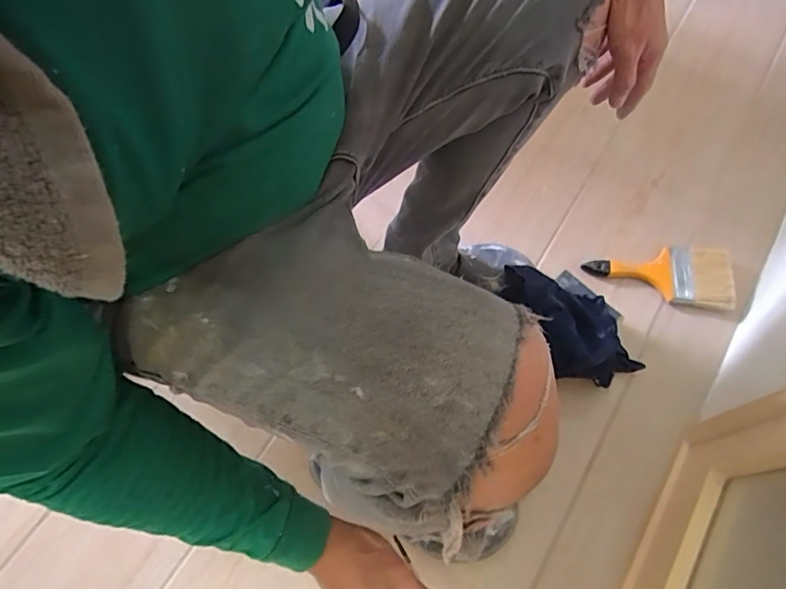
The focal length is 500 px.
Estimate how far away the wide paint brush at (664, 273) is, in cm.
82.7
